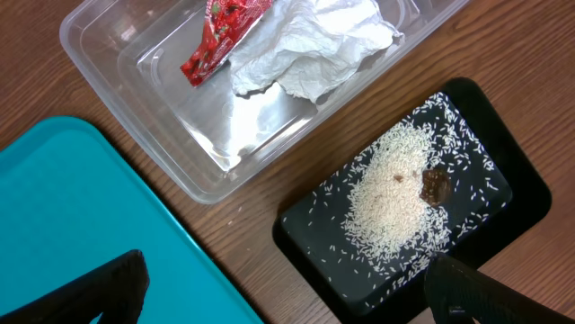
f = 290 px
Query: Which way should I jog the tool to line it up with the black tray at (x=512, y=220), left or right?
1) left
2) right
Result: 2)
Query: My fingers vs the red wrapper at (x=232, y=14): how far apart, left to right?
1) 54 mm right
2) 54 mm left
Result: 2)
Query: What vertical offset, in the gripper frame, lies between the red wrapper at (x=232, y=14) and the gripper's approach axis?
1) 83 mm down
2) 83 mm up
Result: 2)
Query: The black tray at (x=512, y=220) is how far from the camera?
1) 91 mm
2) 47 mm
3) 345 mm
4) 178 mm
Result: 3)
